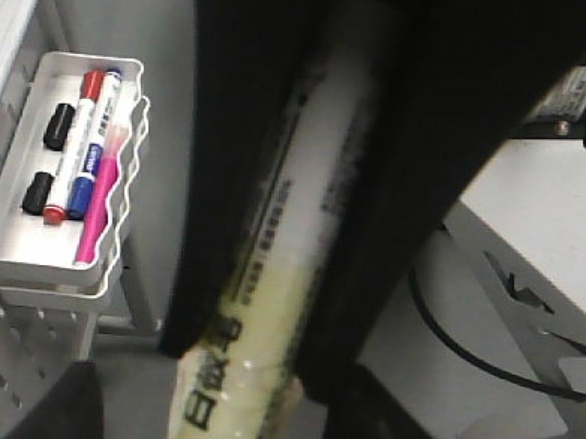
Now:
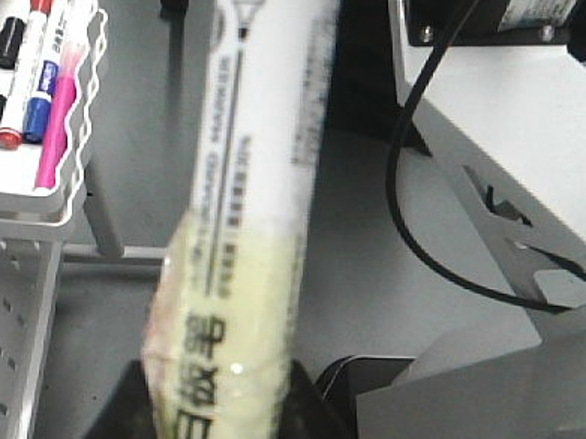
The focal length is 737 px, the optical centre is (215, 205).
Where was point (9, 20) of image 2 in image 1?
[60, 106]
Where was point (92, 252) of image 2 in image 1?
[126, 324]
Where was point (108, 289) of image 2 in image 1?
[141, 362]
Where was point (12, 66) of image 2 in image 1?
[61, 148]
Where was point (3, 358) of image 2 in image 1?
hidden
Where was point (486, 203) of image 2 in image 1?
[507, 289]
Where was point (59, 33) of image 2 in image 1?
[105, 118]
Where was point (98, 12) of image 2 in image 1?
[141, 99]
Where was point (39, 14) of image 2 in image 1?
[88, 100]
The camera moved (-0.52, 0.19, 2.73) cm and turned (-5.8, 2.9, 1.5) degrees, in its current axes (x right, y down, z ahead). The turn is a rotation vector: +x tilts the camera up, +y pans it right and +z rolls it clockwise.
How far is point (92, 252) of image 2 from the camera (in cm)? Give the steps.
Same point in image 1: (126, 324)
Lens distortion: small
Corrected for the turn = (126, 324) rotated by (5.8, -2.9, -1.5) degrees = (91, 252)
Disparity in x = 91 − 92 = -1 px, too small to triangulate
Estimated depth ≈ 114.0 cm
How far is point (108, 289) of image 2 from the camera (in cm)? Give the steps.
Same point in image 1: (141, 362)
Lens distortion: small
Corrected for the turn = (141, 362) rotated by (5.8, -2.9, -1.5) degrees = (108, 288)
Disparity in y = 288 − 289 = -1 px, too small to triangulate
Estimated depth ≈ 121.2 cm
